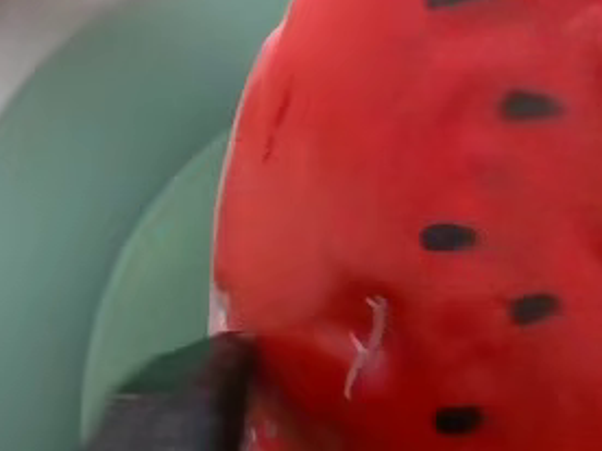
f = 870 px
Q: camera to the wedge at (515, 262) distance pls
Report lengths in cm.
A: Approximately 6.8 cm
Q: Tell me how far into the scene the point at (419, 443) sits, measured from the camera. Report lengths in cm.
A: Approximately 7.7 cm
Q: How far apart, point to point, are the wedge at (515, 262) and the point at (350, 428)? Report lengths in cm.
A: Approximately 2.8 cm
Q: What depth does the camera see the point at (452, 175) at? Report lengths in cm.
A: Approximately 7.3 cm
